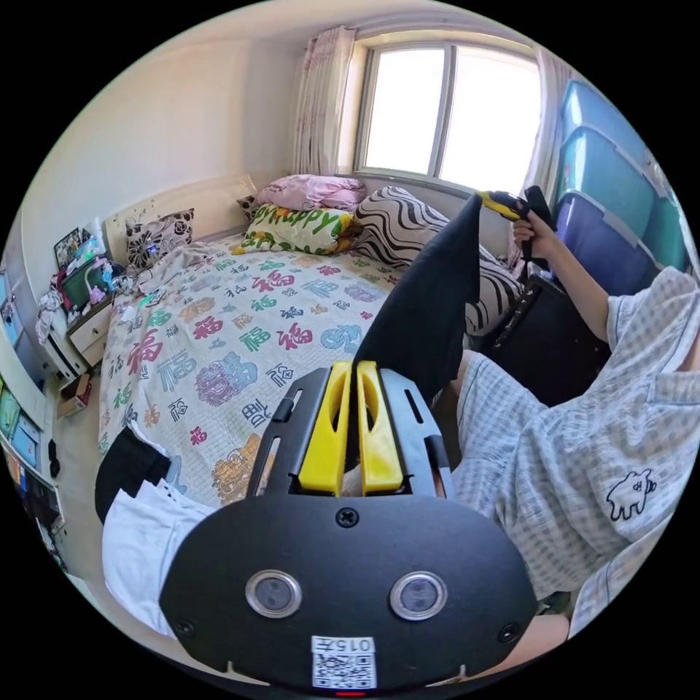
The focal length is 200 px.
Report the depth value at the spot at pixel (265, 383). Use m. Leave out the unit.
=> 0.612
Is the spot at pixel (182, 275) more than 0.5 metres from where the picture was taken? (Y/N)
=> Y
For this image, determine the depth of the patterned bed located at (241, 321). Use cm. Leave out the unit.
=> 79.7
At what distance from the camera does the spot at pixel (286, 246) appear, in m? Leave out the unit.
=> 1.424
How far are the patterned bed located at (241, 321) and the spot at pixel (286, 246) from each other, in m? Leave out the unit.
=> 0.957
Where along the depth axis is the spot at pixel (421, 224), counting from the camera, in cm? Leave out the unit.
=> 98.0
